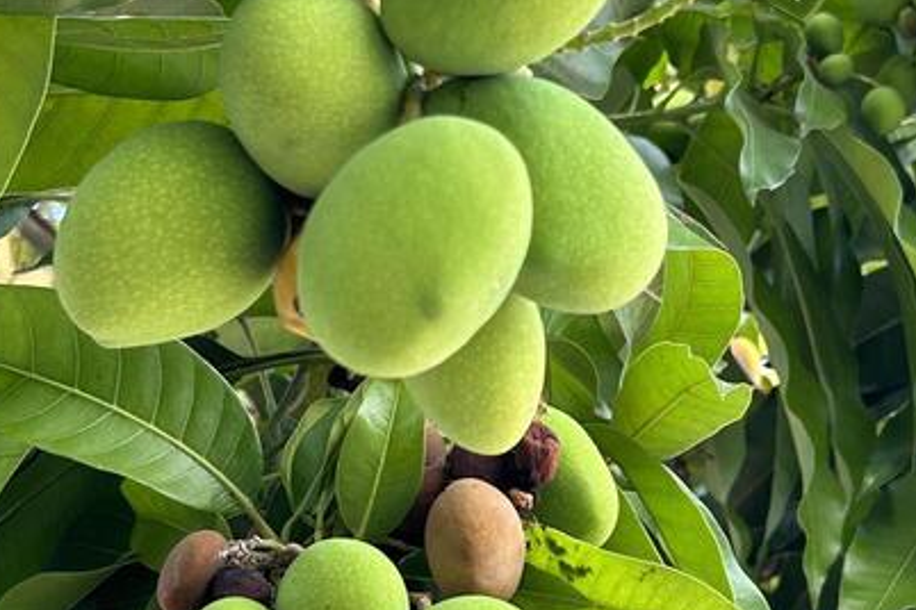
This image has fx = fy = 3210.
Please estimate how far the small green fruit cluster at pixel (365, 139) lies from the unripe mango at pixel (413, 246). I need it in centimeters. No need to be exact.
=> 6 centimetres
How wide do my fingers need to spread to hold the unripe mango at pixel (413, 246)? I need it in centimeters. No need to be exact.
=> Around 7 centimetres, I'd say.
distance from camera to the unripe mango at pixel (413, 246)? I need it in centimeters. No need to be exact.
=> Roughly 77 centimetres.
